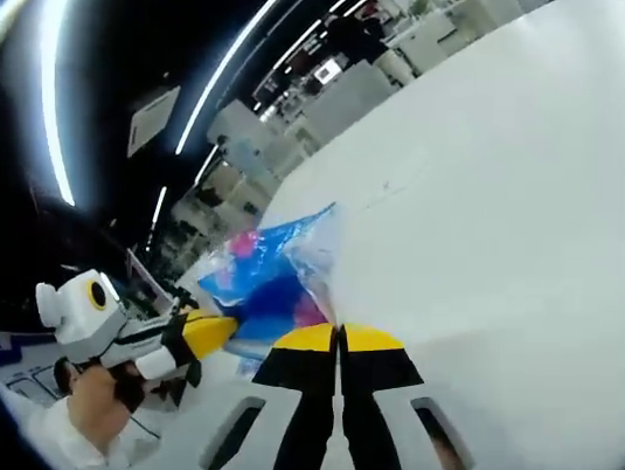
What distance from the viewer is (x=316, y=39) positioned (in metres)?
2.536

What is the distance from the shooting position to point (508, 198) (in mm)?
218

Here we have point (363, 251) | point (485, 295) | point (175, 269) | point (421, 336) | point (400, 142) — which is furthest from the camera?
point (175, 269)

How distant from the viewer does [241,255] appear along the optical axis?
20.2 centimetres

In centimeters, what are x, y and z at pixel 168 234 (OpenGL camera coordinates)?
(-336.3, -5.4, -508.8)

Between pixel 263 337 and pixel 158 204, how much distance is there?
5985 mm

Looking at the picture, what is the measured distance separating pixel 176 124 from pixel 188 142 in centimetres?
73.9

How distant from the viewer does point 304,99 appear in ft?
10.689

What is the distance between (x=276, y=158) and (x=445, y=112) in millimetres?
2938

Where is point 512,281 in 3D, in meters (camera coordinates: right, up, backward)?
(0.184, -0.049, -0.173)

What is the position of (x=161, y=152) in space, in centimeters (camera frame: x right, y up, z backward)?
(-299.9, 152.5, -400.9)

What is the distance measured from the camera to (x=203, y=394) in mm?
510

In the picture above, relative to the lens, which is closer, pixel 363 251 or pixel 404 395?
pixel 404 395

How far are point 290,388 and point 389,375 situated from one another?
0.031 metres

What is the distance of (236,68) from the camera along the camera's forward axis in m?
4.073

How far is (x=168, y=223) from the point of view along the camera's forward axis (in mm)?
5037

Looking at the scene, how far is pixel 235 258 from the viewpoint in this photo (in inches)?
7.99

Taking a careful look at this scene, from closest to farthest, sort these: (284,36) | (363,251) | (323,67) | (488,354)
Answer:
(488,354)
(363,251)
(323,67)
(284,36)

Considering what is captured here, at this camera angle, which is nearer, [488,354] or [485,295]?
[488,354]

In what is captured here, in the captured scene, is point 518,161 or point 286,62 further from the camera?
point 286,62

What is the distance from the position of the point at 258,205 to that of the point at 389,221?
4.629 metres

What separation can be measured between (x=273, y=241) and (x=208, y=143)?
17.455 feet

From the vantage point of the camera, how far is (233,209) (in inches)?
188.49
